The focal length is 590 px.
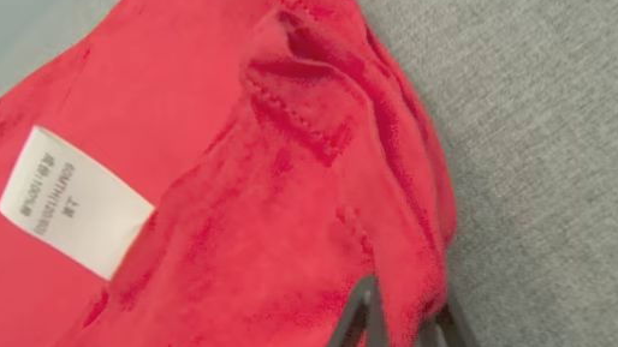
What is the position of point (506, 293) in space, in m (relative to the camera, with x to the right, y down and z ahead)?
(0.040, 0.025, 0.116)

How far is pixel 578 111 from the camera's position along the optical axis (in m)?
0.125

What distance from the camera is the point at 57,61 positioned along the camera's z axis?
281 millimetres

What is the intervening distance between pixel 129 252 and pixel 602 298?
0.445 feet

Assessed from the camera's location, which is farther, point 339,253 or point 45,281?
point 45,281

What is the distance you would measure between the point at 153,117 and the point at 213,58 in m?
0.030

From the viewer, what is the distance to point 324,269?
0.138m

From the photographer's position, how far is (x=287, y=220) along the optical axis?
0.153 meters

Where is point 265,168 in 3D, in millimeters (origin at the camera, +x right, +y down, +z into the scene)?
(-12, -1, 165)

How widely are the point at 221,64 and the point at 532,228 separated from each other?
12.6cm

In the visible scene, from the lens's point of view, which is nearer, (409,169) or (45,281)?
(409,169)

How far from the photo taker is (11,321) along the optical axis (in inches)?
8.40

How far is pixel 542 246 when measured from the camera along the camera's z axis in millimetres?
116

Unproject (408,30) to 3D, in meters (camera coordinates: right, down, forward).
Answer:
(0.027, -0.039, 0.166)

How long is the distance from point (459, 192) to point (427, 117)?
0.83 inches

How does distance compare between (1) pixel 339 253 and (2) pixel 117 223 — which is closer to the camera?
(1) pixel 339 253

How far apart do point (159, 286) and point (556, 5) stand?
0.125m

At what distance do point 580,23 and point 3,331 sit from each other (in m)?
0.207

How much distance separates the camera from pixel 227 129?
0.184m

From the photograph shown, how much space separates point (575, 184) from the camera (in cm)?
11.8

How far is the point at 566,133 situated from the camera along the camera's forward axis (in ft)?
0.407
